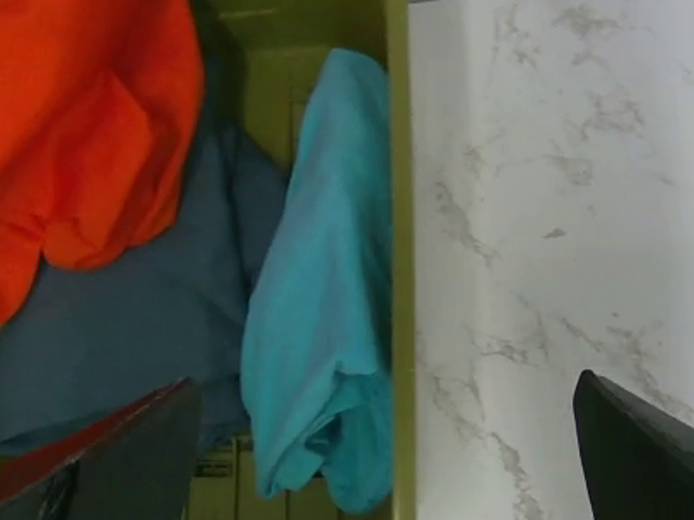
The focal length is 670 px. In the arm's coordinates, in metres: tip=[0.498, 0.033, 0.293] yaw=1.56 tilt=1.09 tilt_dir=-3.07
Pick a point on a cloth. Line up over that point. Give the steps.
Cloth: at (14, 129)
Spot straight below the gripper: (464, 429)
Error right in the image ≈ -0.194 m
Error up in the image ≈ 0.135 m
Image right, in the arm's axes = (cos(yaw), sin(yaw)) = (cos(1.56), sin(1.56)) = (0.011, 1.000)
Image up, in the arm's axes = (-sin(yaw), cos(yaw)) = (-1.000, 0.011)
Move = error right × image right + error up × image up = -0.194 × (0.011, 1.000) + 0.135 × (-1.000, 0.011) = (-0.137, -0.193) m
Goal = tip + move = (0.498, 0.033) + (-0.137, -0.193) = (0.361, -0.160) m
Distance to move = √((-0.137)² + (-0.193)²) = 0.237 m
Lined up before moving (within 0.02 m)? 0.237 ≥ 0.02, so no
